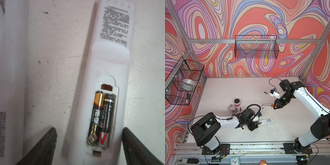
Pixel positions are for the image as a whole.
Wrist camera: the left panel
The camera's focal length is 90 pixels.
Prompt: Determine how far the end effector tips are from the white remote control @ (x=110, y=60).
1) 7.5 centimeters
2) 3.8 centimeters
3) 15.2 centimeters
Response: 1

